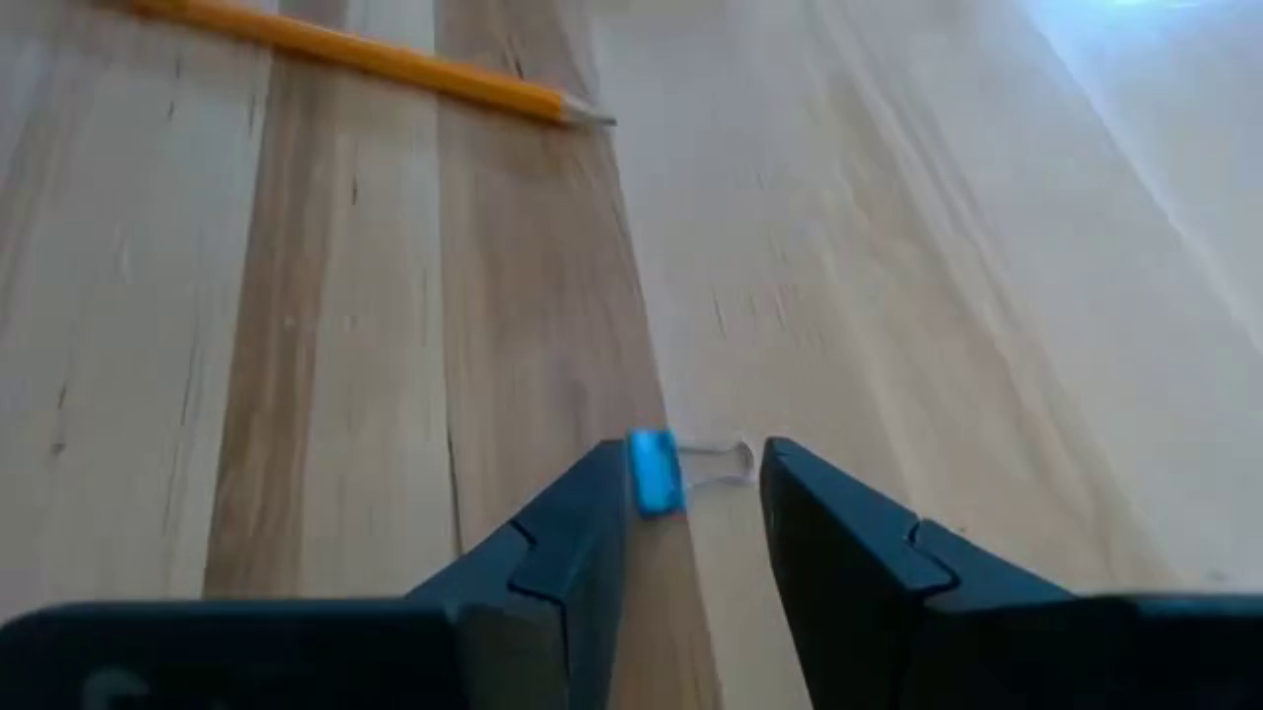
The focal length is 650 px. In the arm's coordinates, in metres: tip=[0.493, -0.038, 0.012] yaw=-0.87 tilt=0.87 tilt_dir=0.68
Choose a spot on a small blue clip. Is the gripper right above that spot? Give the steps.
Small blue clip: at (652, 470)
Spot straight below the gripper: (696, 499)
Offset right in the image ≈ -0.010 m
Offset up in the image ≈ 0.004 m
Image right, in the arm's axes = (cos(yaw), sin(yaw)) = (cos(-0.87), sin(-0.87)) = (0.645, -0.764)
Image up, in the arm's axes = (-sin(yaw), cos(yaw)) = (0.764, 0.645)
Move = offset right · image right + offset up · image up = -0.010 · (0.645, -0.764) + 0.004 · (0.764, 0.645) = (-0.003, 0.010) m
Target = tip + move = (0.493, -0.038) + (-0.003, 0.010) = (0.490, -0.028) m
Distance to move = √((-0.003)² + 0.010²) = 0.010 m
Lined up (within 0.02 m)? 0.010 < 0.02, so yes
